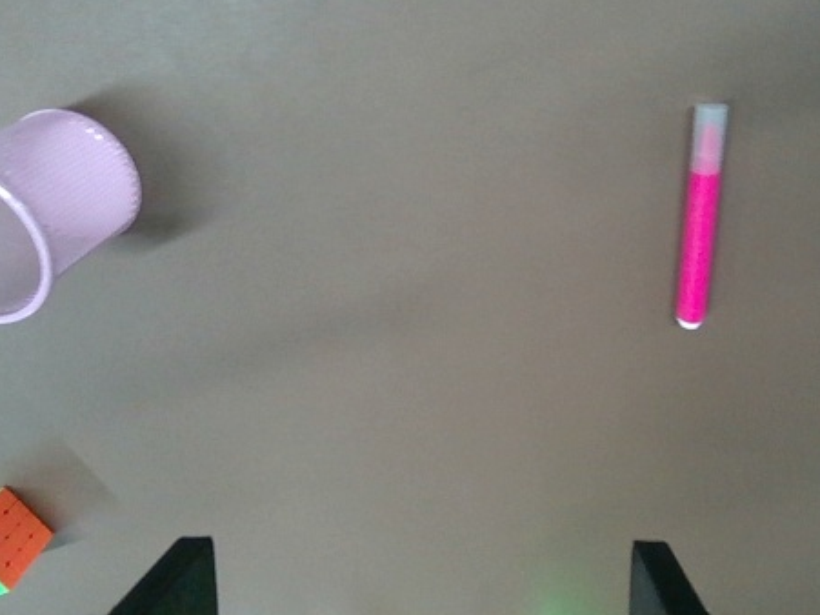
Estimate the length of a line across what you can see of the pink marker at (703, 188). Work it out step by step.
Physical size ≈ 13.0 cm
Endpoints: (689, 328), (712, 104)
Size in pixels = √((712 - 689)² + (328 - 104)²) = 225 px
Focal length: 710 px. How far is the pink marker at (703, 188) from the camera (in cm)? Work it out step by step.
Depth = focal length × physical size / size in pixels = 710 × 13.0 / 225 = 41.0 cm
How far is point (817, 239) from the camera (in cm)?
39.7
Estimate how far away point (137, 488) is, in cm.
55.3
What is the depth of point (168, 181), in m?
0.417
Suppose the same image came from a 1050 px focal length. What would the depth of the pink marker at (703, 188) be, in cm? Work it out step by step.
Depth = focal length × physical size / size in pixels = 1050 × 13.0 / 225 = 60.7 cm
